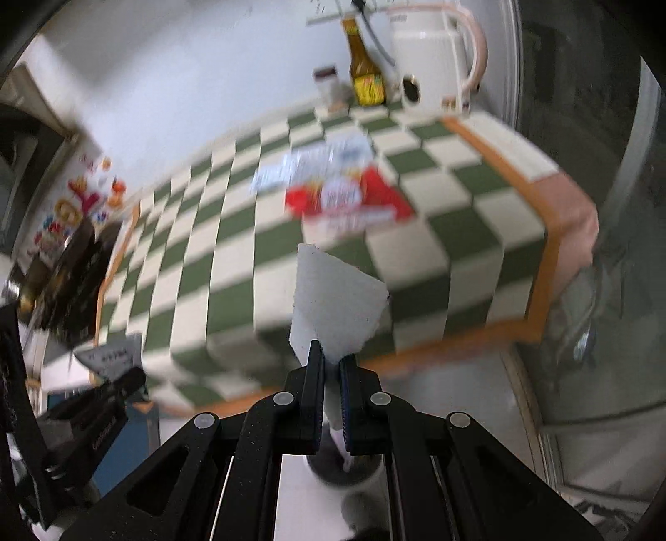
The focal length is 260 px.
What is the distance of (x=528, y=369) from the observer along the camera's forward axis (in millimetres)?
739

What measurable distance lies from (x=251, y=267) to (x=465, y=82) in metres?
0.489

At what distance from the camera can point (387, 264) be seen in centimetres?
27.3

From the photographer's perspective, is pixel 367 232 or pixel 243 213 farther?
pixel 243 213

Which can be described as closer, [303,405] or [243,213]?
[303,405]

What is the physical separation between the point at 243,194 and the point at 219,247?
122mm

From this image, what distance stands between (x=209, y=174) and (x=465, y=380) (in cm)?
109.1

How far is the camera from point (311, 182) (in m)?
0.388

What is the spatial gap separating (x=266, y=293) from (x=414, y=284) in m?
0.170

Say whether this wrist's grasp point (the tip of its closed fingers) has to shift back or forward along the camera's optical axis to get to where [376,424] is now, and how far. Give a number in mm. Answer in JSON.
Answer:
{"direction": "back", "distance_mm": 60}

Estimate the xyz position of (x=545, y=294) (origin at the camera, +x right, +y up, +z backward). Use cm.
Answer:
(32.4, -1.8, -28.9)

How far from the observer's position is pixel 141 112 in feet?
1.386

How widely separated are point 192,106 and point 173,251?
0.393 m

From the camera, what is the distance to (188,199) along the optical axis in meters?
0.515

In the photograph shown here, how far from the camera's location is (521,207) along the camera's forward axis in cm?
25.5

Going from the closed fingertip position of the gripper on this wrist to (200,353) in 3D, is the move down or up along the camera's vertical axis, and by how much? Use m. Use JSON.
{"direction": "down", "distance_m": 0.054}

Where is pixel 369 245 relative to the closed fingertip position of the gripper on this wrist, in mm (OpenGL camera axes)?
(44, 79, -164)

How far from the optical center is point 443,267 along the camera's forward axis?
253mm

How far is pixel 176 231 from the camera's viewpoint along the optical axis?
458 millimetres

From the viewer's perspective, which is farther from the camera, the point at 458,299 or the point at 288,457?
the point at 288,457

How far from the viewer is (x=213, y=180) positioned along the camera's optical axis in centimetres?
51.4

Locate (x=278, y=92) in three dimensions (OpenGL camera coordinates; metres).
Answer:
(-0.130, 0.474, -0.506)

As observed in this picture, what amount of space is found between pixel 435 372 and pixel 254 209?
34.60 inches

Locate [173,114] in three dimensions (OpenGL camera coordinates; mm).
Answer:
(-405, 433, -467)

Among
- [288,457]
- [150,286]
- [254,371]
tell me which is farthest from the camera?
[288,457]

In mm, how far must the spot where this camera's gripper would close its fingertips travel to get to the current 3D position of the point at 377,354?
240

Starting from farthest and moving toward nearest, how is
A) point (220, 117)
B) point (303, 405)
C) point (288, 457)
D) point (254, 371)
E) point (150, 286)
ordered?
point (288, 457) > point (220, 117) > point (150, 286) > point (254, 371) > point (303, 405)
